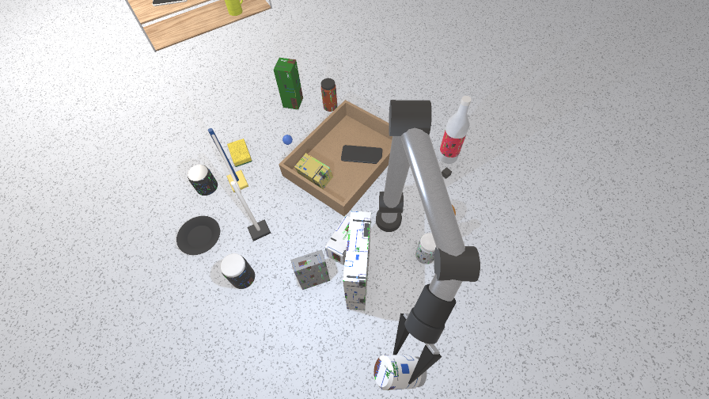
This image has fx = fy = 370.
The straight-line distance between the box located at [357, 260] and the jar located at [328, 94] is 0.8 metres.
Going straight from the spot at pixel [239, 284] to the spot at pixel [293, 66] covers 0.8 metres.
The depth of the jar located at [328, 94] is 1.5 metres.
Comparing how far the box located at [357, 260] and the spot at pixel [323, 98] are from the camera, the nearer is the box located at [357, 260].
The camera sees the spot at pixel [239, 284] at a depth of 1.1 metres.
